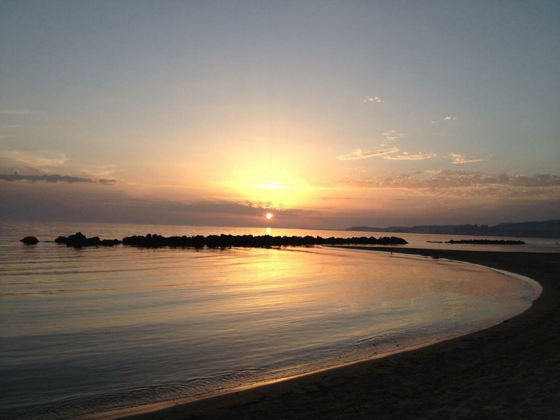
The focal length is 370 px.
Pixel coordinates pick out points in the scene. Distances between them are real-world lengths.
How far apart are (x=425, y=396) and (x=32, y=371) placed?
7.52 meters

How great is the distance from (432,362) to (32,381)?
799cm

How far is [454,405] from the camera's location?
19.0ft

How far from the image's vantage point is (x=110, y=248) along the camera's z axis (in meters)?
47.1

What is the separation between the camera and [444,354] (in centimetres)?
863

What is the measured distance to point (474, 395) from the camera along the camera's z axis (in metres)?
6.18

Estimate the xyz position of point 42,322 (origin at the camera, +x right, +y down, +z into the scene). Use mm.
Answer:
(-7278, 3442, 11484)

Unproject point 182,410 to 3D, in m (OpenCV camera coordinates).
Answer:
(-1.51, 3.10, 5.79)

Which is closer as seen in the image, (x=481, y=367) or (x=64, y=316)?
(x=481, y=367)

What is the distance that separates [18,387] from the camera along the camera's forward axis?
21.8ft

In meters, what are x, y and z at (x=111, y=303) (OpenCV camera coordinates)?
(-6.58, 3.63, 14.60)

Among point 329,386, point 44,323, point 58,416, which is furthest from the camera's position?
point 44,323

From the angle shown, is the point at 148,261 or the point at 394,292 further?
the point at 148,261

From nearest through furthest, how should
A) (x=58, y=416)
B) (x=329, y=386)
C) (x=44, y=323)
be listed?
(x=58, y=416) → (x=329, y=386) → (x=44, y=323)

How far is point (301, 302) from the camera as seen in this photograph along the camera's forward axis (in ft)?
51.8

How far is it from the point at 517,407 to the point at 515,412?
0.22 meters

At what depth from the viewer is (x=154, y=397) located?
6.34 metres

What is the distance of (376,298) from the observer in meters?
16.9

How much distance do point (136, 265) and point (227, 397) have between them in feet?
79.9

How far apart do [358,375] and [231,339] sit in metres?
3.90

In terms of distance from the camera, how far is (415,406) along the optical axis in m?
5.79

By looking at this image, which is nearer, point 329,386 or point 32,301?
point 329,386

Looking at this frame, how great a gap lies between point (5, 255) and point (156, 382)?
34.5 m
